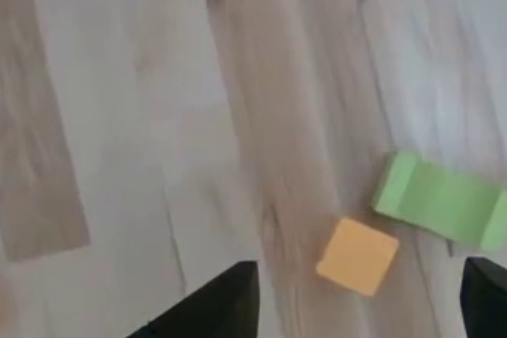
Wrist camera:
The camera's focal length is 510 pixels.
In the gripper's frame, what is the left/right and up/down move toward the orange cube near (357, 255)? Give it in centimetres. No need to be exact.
1 cm right; 5 cm down

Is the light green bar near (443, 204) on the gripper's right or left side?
right

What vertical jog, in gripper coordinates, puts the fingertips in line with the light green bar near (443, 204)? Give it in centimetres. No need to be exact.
4 cm down

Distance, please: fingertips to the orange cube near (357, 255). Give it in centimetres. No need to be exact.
12 cm

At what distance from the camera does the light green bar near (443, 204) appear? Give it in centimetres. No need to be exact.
25 cm

